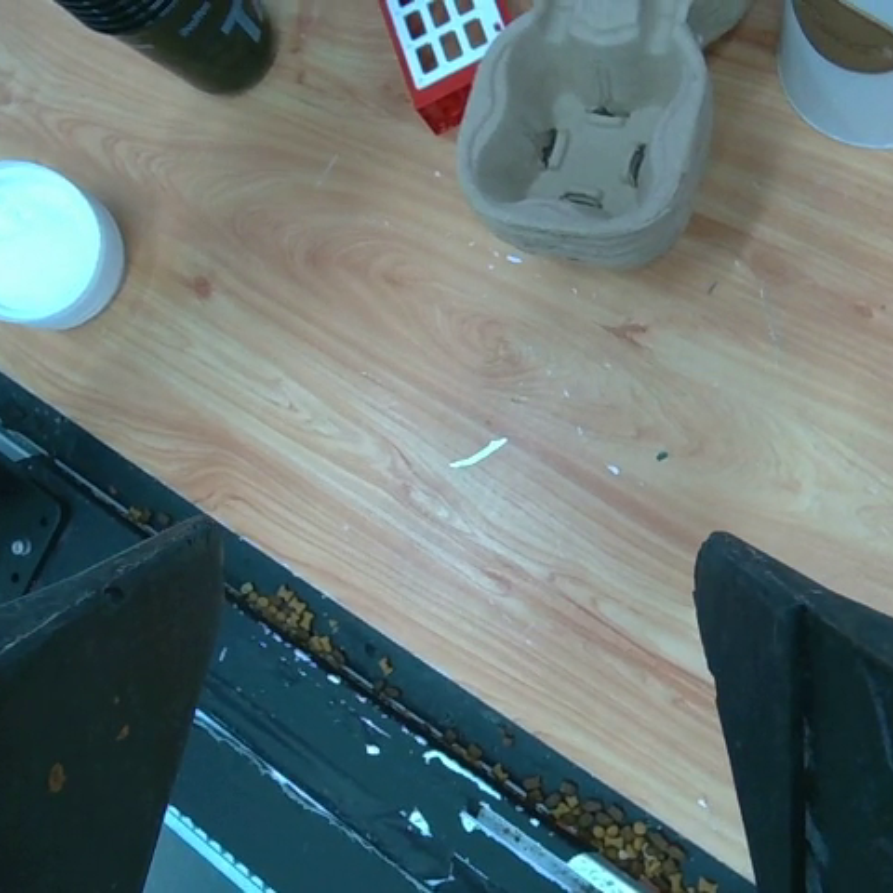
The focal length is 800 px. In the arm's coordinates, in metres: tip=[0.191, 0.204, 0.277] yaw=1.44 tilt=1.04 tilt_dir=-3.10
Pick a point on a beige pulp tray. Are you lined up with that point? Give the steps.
Beige pulp tray: at (586, 112)
Spot straight below the gripper: (626, 545)
Error right in the picture ≈ -0.007 m
Error up in the picture ≈ 0.208 m
Picture right, in the arm's axes = (cos(yaw), sin(yaw)) = (cos(1.44), sin(1.44)) = (0.130, 0.991)
Picture up, in the arm's axes = (-sin(yaw), cos(yaw)) = (-0.991, 0.130)
Move = error right × picture right + error up × picture up = -0.007 × (0.130, 0.991) + 0.208 × (-0.991, 0.130) = (-0.207, 0.020) m
New position = tip + move = (0.191, 0.204) + (-0.207, 0.020) = (-0.016, 0.224) m
Length of the move = √((-0.207)² + 0.020²) = 0.208 m
Lined up (within 0.02 m)? 0.208 ≥ 0.02, so no
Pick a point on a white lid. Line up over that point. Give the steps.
White lid: at (23, 233)
Spot straight below the gripper: (626, 545)
Error right in the picture ≈ -0.343 m
Error up in the picture ≈ 0.185 m
Picture right, in the arm's axes = (cos(yaw), sin(yaw)) = (cos(1.44), sin(1.44)) = (0.130, 0.991)
Picture up, in the arm's axes = (-sin(yaw), cos(yaw)) = (-0.991, 0.130)
Move = error right × picture right + error up × picture up = -0.343 × (0.130, 0.991) + 0.185 × (-0.991, 0.130) = (-0.228, -0.316) m
New position = tip + move = (0.191, 0.204) + (-0.228, -0.316) = (-0.037, -0.112) m
Length of the move = √((-0.228)² + (-0.316)²) = 0.390 m
Lined up before the move (within 0.02 m)? 0.390 ≥ 0.02, so no
